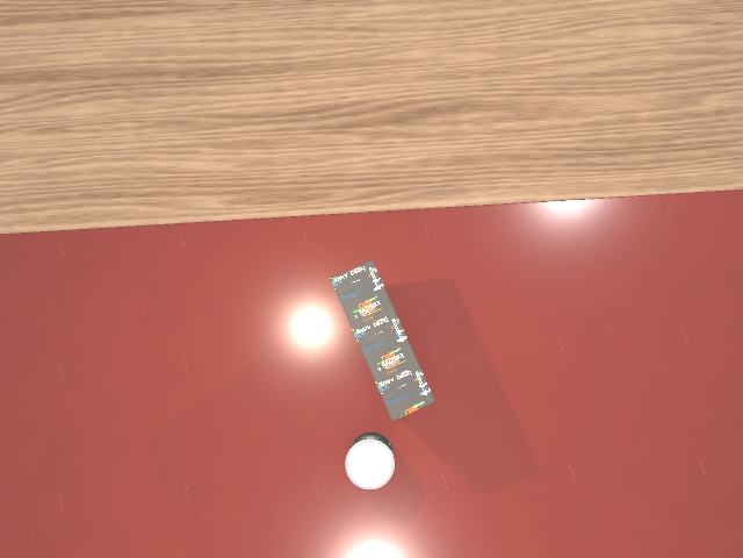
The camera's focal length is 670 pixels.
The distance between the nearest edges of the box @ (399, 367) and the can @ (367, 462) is 3.8 cm.
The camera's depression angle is 82 degrees.
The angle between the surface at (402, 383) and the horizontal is 0 degrees.
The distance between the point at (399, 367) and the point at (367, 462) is 18.4 cm.
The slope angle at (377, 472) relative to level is 0 degrees.
